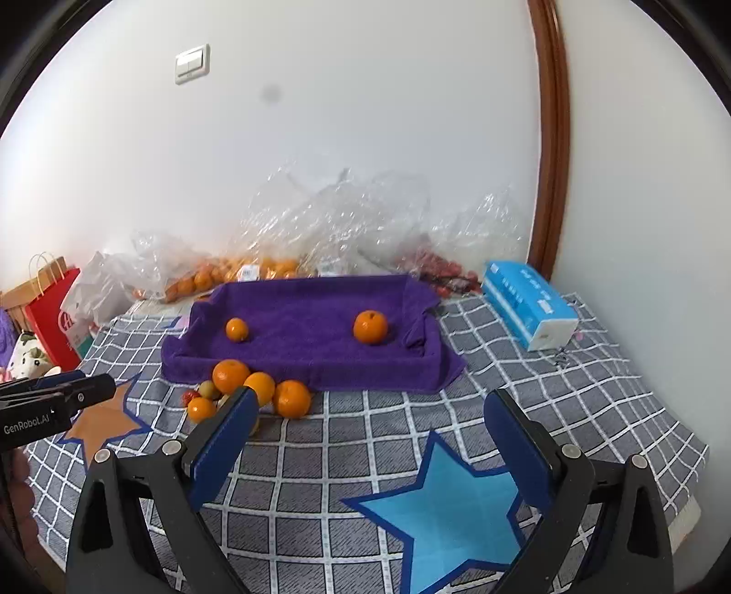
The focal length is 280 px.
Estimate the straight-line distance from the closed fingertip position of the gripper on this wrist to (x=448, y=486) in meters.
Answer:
0.149

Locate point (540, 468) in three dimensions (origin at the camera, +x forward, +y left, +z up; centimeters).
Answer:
(6.0, -4.8, -4.5)

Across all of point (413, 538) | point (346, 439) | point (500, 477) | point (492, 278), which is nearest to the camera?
point (413, 538)

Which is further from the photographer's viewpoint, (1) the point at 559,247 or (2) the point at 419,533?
(1) the point at 559,247

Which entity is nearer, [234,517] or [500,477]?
[234,517]

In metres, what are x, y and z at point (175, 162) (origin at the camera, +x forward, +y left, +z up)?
(0.455, 0.441, 0.334)

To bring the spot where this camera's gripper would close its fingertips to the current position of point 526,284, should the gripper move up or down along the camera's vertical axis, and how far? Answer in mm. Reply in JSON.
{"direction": "up", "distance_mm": 76}

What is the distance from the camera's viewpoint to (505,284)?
1.266 feet

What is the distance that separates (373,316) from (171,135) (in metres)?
0.606

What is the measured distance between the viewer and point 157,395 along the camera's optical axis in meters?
0.271

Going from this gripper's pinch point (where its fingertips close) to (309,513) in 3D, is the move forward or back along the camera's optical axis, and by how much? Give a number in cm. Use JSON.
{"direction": "forward", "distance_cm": 5.0}

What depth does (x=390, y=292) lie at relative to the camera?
1.503 feet

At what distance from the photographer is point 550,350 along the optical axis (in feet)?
1.103

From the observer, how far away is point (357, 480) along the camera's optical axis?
0.214 metres

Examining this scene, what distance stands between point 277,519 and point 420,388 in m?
0.199

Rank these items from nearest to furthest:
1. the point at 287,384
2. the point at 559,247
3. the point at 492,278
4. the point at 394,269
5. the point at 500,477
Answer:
the point at 500,477 → the point at 287,384 → the point at 492,278 → the point at 394,269 → the point at 559,247

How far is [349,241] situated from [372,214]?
0.206 feet

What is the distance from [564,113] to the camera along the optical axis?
0.391 m

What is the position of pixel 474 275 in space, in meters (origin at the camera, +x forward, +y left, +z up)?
(0.499, -0.192, 0.067)

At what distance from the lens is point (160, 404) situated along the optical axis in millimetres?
261

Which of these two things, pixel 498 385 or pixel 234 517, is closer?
pixel 234 517

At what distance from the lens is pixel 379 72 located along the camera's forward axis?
0.408 m

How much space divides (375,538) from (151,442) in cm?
25.2

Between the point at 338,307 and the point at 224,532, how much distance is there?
34.9 cm

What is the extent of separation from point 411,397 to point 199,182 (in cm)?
59.9

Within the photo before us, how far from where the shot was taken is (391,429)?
0.257m

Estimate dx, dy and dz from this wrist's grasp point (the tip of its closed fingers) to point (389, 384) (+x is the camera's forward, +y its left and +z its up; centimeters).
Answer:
(16.9, -2.0, -4.3)
